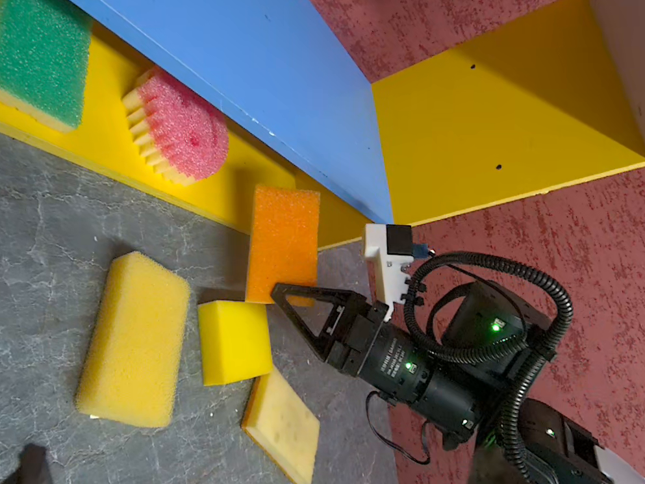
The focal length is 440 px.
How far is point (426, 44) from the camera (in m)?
0.740
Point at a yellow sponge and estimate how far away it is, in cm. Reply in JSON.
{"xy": [129, 379], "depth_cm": 31.4}
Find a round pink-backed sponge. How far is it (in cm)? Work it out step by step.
Position in the image: (181, 138)
Opposite edges: (129, 93), (220, 167)
Apparent span = sqrt((220 - 129)**2 + (167 - 93)**2) = 117 px
True span ~ 10.2 cm
Distance from the camera = focal length * true span / apparent span = 440 * 10.2 / 117 = 38.4 cm
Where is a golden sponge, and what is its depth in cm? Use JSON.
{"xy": [233, 322], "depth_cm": 42.7}
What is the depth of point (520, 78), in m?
0.500
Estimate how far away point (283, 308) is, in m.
0.426
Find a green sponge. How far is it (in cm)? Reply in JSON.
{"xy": [29, 57], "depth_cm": 30.0}
